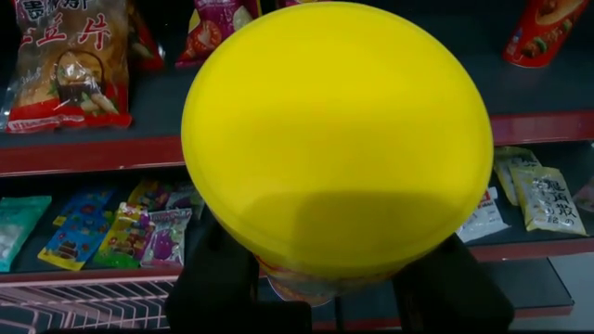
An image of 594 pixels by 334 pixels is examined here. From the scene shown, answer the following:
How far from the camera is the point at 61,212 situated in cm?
82.4

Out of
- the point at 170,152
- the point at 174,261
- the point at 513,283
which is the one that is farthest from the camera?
the point at 513,283

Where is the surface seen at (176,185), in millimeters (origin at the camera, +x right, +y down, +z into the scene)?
(-340, 36, 850)

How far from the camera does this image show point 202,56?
0.485 m

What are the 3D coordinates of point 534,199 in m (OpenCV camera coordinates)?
(0.597, 0.069, 0.760)

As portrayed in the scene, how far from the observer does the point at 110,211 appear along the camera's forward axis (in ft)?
2.641

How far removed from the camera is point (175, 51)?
0.523 meters

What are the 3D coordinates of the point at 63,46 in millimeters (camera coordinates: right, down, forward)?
(-309, -166, 396)

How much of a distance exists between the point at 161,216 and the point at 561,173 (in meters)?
1.068

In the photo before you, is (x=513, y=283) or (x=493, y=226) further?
(x=513, y=283)

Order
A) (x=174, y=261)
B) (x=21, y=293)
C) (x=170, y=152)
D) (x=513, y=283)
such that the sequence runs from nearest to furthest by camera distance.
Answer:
(x=170, y=152) < (x=21, y=293) < (x=174, y=261) < (x=513, y=283)

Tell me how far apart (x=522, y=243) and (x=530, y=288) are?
0.455 m

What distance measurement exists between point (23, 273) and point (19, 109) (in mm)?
570

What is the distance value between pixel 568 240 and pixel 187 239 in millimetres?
920

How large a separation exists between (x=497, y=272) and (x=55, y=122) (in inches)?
50.25

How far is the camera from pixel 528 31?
1.435 feet

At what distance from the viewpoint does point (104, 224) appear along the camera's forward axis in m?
0.779

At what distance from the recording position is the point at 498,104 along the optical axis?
0.412m

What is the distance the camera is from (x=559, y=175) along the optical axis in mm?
814

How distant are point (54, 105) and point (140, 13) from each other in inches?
8.46

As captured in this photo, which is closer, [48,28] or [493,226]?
[48,28]

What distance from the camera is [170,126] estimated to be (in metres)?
0.399

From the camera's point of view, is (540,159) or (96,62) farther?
(540,159)
